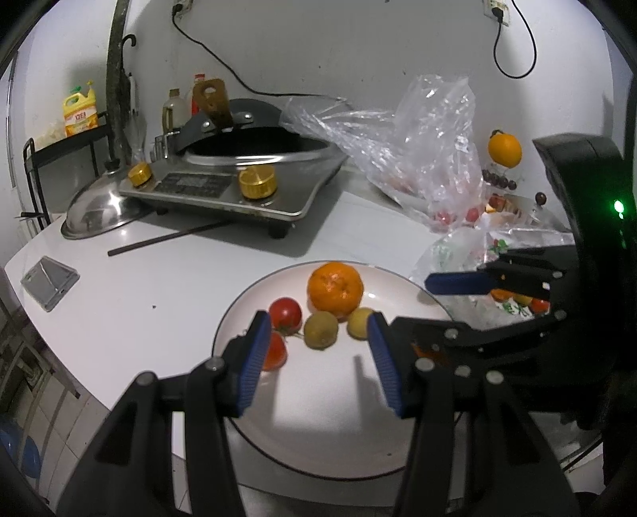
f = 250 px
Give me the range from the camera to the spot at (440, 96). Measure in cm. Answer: 29.3 centimeters
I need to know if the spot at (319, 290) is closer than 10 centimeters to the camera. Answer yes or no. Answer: no
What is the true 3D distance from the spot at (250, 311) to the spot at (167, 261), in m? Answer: 0.159 meters
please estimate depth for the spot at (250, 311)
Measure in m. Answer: 0.176 meters
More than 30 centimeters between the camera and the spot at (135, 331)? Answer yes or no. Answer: no
